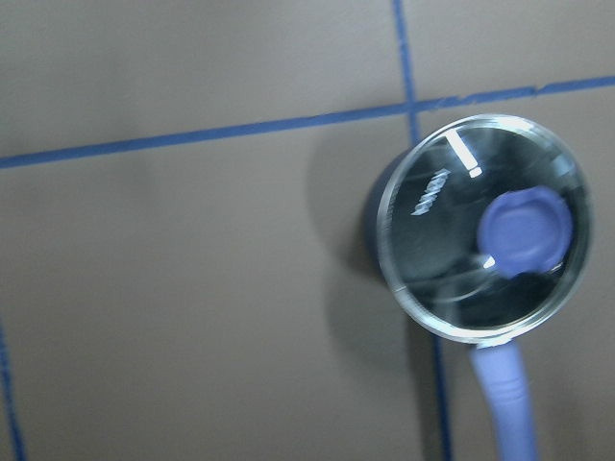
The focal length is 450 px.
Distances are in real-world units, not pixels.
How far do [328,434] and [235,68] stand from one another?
0.357 meters

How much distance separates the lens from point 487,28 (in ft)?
1.417

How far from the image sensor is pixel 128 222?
40.6 centimetres

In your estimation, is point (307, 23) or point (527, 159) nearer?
point (527, 159)

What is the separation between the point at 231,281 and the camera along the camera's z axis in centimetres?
41.7

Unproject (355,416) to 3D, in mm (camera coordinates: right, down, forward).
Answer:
(46, 179, 435)

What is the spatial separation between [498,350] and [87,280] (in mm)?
366

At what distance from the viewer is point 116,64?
39.8 cm

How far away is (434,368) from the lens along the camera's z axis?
0.441 metres

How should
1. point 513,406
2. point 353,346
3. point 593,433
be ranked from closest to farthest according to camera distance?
1. point 513,406
2. point 353,346
3. point 593,433

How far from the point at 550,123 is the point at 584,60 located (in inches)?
2.87

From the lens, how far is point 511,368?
0.379m

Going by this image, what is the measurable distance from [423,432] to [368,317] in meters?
0.130

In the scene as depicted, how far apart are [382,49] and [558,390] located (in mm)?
384

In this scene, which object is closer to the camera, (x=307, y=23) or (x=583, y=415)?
(x=307, y=23)

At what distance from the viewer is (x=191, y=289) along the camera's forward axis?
16.29 inches

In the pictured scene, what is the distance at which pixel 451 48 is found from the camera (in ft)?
1.408

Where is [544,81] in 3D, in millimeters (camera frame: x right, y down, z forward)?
(234, -150, 441)

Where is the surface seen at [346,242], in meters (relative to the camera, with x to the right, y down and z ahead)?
(0.037, 0.009, 0.427)

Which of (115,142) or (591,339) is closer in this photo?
(115,142)

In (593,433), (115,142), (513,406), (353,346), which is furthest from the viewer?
(593,433)

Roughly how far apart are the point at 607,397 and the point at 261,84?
471 mm

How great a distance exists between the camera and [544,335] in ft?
1.478
